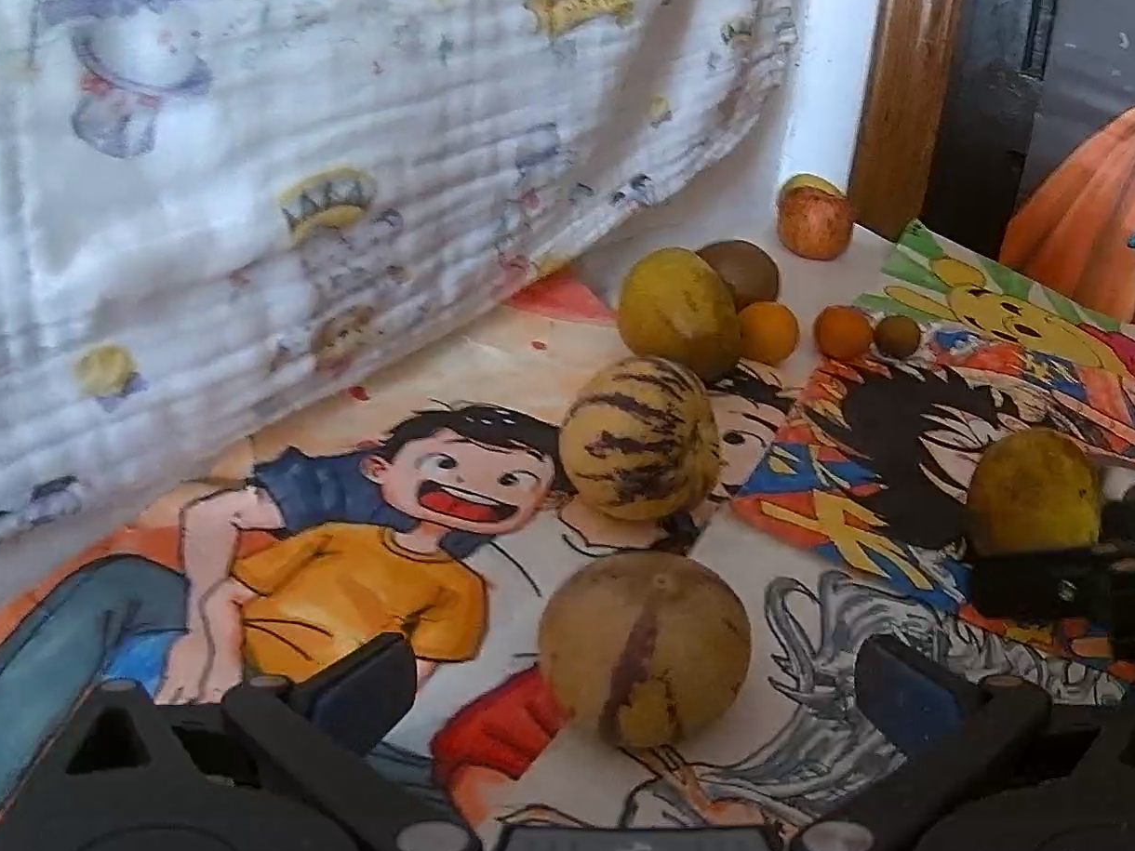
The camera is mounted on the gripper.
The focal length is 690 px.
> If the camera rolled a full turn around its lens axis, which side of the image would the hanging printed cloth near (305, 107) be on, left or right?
Left
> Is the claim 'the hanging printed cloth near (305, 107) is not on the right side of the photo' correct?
Yes
